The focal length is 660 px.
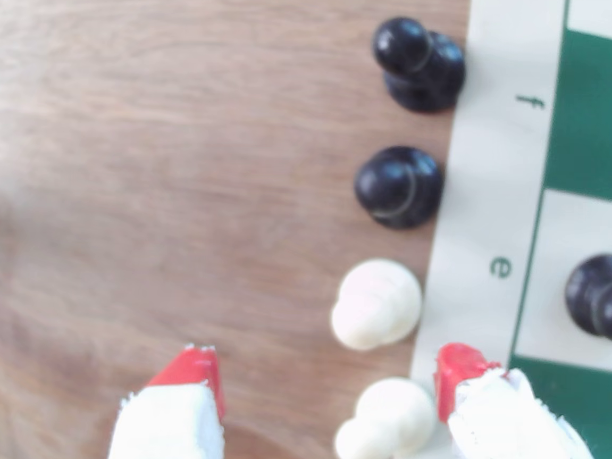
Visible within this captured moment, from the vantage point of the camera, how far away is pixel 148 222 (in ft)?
0.55

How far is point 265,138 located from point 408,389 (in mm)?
68

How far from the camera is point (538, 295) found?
0.14m

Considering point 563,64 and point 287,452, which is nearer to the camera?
point 563,64

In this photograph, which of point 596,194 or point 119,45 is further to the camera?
point 119,45

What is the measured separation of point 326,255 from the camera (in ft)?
0.51

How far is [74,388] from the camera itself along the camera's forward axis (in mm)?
181

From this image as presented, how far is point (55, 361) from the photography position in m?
0.18

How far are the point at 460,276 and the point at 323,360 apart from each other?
0.130 feet

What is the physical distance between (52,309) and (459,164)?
0.12m

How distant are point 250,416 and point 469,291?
6.5 cm

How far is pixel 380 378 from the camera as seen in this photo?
0.15m

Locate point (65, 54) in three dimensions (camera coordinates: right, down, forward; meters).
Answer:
(-0.072, -0.051, 0.173)

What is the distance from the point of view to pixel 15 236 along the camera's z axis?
0.18 metres

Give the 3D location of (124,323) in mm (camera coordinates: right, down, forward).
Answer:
(-51, 26, 173)

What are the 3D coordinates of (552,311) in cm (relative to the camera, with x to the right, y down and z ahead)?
(5.5, 1.9, 14.0)

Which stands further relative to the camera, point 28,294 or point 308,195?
point 28,294

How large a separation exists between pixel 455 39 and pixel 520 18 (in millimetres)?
16

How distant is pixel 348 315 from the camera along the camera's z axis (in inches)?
5.22

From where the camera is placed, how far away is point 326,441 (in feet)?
0.52

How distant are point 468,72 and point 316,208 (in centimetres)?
4.8
